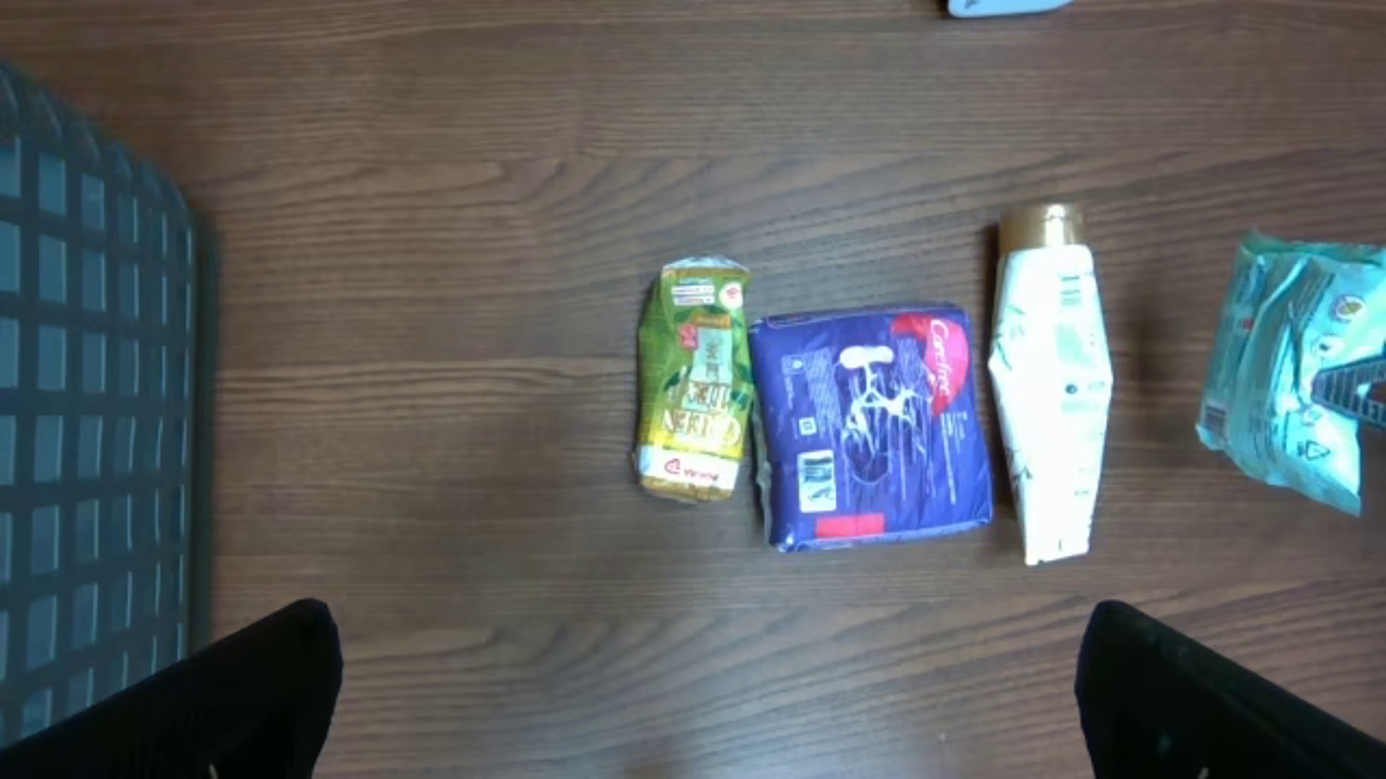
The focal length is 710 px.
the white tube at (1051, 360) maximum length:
20.8 centimeters.
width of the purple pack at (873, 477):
11.7 centimeters.
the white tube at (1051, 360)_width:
6.5 centimeters.
